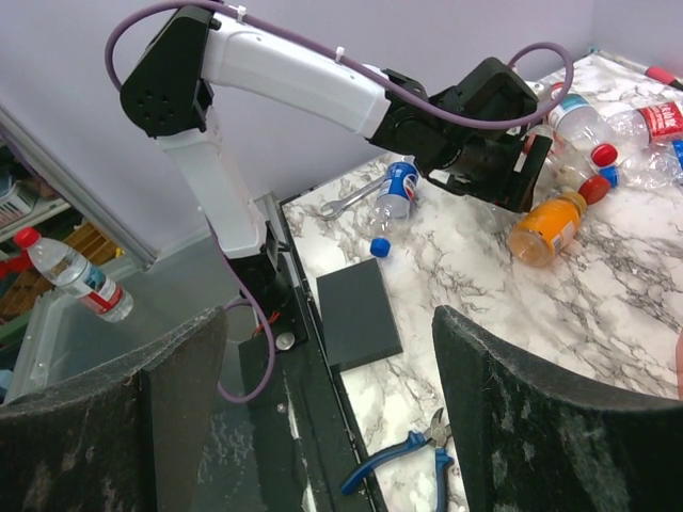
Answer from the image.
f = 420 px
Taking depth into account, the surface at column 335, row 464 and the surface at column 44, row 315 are 74.6 centimeters apart.
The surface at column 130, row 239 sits 83.3 centimeters from the camera.
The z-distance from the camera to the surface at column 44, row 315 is 87.9 centimeters.
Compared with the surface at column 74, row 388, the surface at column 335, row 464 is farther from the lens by 41.8 centimeters.
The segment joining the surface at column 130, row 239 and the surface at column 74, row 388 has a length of 84.6 centimeters.
